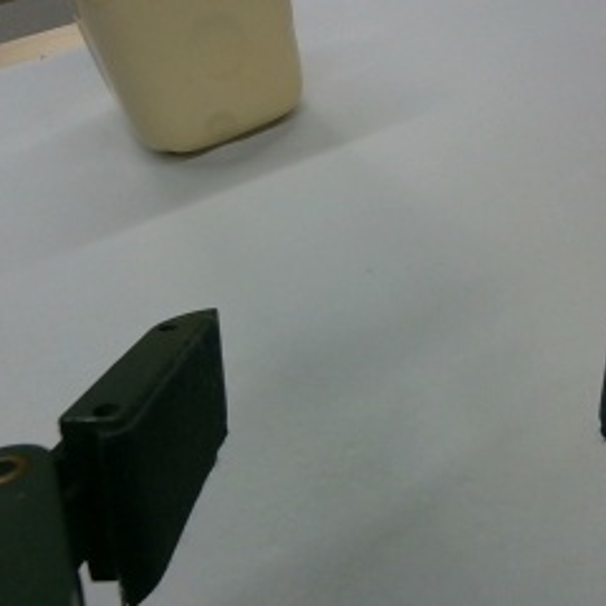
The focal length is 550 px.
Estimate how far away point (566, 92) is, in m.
0.272
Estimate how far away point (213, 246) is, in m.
0.217
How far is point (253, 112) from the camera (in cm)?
25.1
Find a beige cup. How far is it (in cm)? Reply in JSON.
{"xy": [195, 56], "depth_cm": 21.9}
